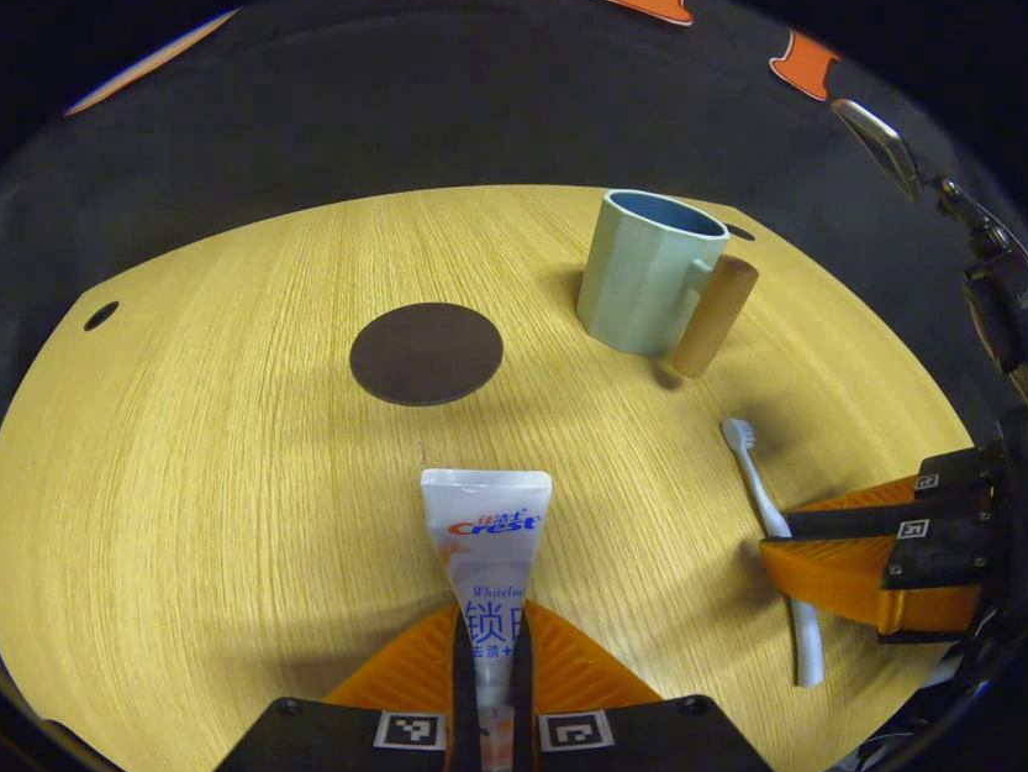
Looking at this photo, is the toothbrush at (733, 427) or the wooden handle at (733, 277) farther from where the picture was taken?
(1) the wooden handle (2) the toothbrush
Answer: (2) the toothbrush
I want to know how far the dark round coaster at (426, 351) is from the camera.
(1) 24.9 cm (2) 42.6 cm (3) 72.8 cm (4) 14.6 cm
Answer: (1) 24.9 cm
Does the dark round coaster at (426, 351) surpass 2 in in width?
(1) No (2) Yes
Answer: (2) Yes
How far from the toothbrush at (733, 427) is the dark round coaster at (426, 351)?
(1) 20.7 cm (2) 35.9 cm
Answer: (1) 20.7 cm
